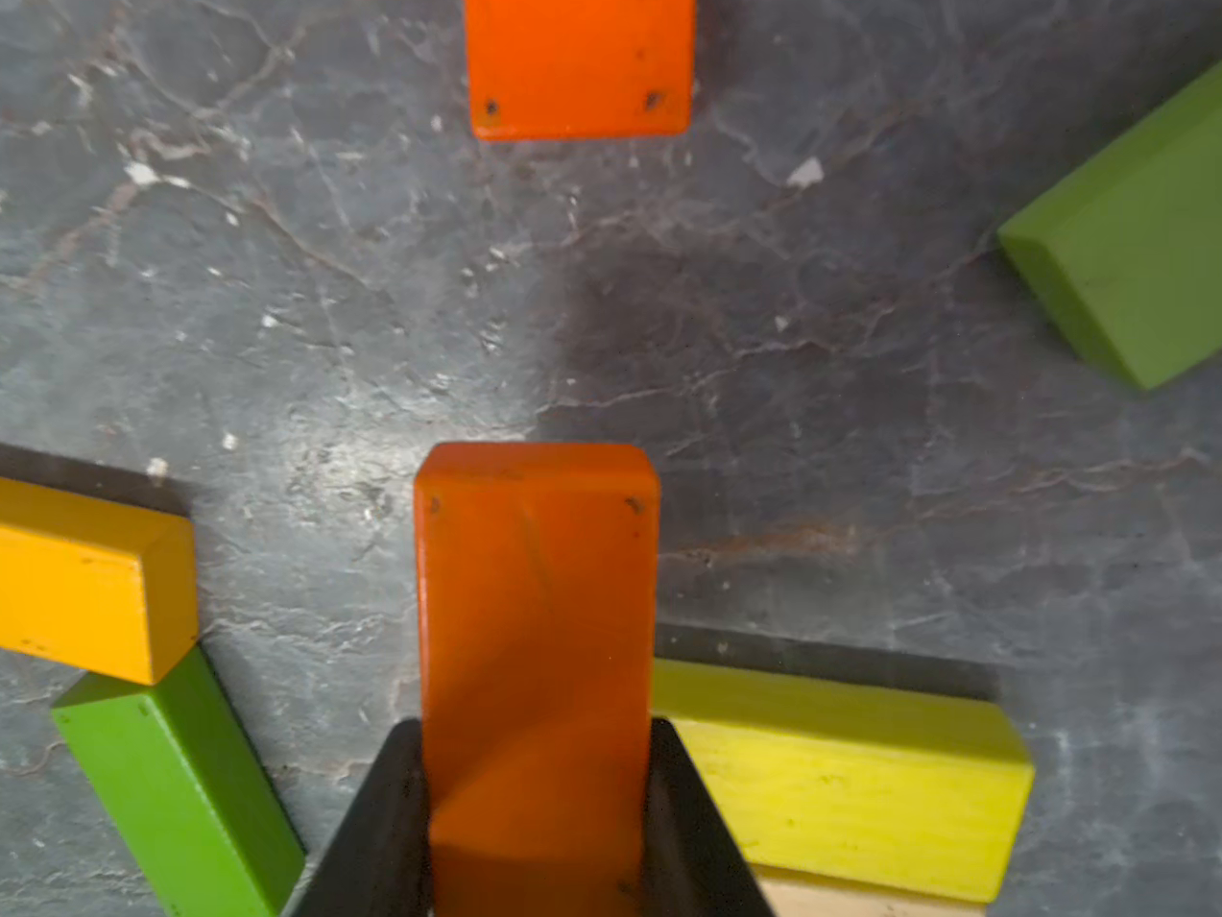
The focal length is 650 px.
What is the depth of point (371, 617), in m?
0.135
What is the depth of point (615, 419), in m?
0.113
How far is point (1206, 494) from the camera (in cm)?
10.0
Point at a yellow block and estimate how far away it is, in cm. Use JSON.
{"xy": [33, 569], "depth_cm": 12.7}
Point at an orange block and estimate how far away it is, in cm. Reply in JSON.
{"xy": [532, 517], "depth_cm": 8.4}
